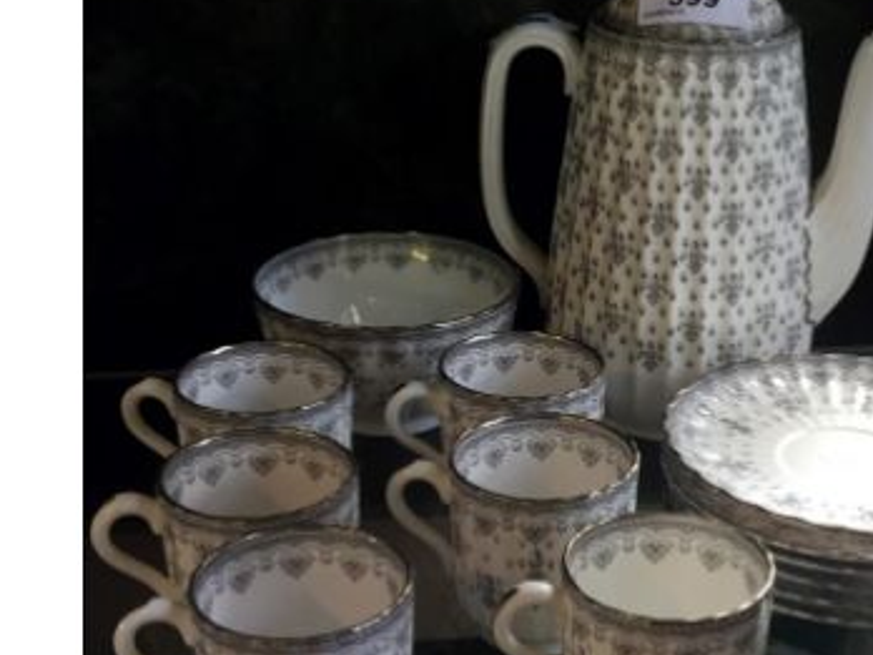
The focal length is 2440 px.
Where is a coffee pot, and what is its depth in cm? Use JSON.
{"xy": [691, 179], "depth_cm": 92.8}
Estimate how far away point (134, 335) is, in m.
1.05
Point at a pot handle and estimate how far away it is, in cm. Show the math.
Position in the image: (495, 131)
Edges: (530, 18), (543, 304)
Size in the image = sqrt((543 - 530)**2 + (304 - 18)**2) = 286 px
True size ~ 11.4 cm
Depth = focal length * true size / size in the image = 2440 * 11.4 / 286 = 97.3 cm
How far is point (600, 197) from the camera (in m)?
0.94
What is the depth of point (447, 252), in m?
1.02
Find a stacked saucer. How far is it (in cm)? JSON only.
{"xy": [864, 485], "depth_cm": 90.6}
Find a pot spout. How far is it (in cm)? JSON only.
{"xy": [854, 171], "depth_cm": 97.8}
